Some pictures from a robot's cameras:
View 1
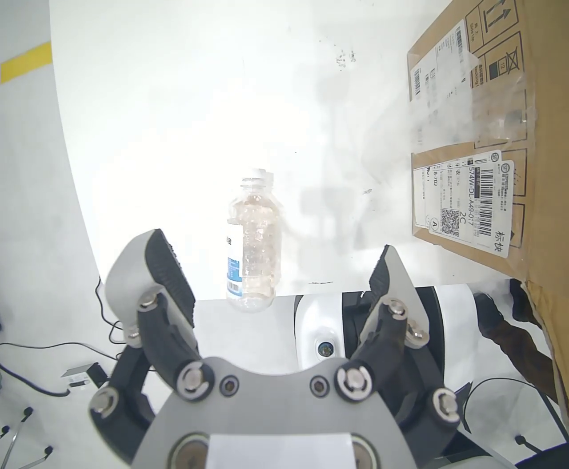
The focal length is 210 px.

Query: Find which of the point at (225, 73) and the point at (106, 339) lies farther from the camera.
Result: point at (106, 339)
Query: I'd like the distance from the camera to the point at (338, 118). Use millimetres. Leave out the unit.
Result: 272
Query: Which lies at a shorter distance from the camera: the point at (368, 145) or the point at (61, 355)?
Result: point at (368, 145)
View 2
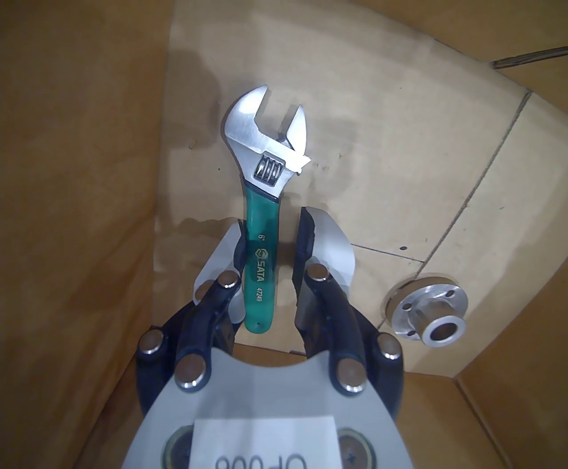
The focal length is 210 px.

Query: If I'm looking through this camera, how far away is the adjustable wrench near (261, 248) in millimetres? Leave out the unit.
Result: 126
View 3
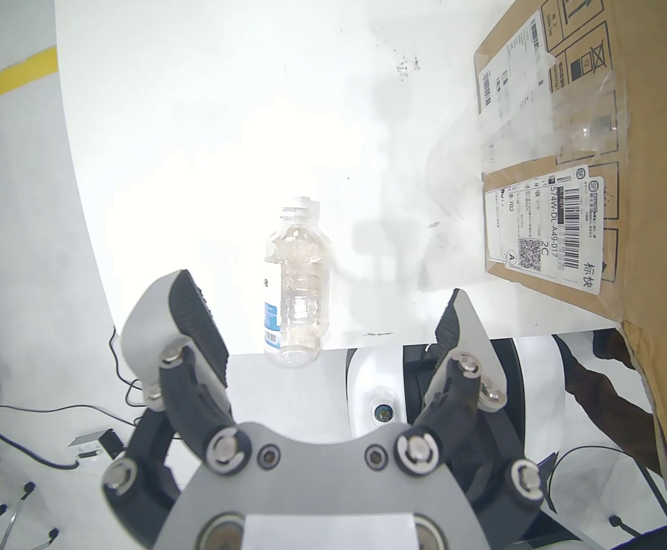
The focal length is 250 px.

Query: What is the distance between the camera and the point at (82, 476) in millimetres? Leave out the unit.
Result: 1159
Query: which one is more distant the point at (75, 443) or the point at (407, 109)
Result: point at (75, 443)
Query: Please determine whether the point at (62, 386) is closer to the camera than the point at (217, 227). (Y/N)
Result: N.
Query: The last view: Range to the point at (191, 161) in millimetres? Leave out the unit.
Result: 288
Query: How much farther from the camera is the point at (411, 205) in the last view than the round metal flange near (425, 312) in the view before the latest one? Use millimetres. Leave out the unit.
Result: 145
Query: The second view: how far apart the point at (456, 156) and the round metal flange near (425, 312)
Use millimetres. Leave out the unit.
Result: 105
